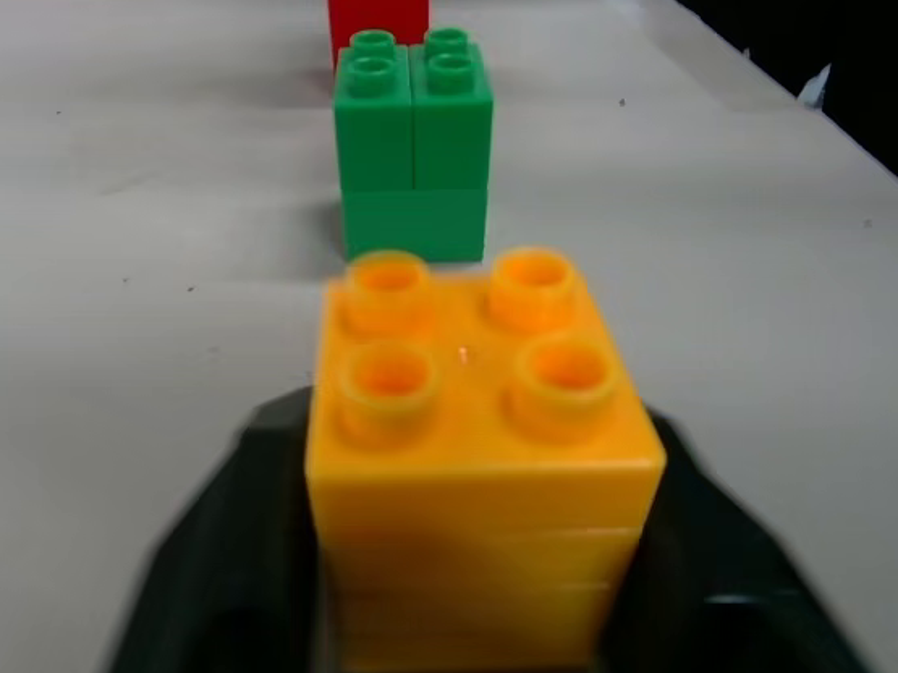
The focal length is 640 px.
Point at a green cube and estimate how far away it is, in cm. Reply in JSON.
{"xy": [374, 88], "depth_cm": 12.0}
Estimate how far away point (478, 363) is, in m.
0.07
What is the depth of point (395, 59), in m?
0.13
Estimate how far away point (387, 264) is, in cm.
7.7
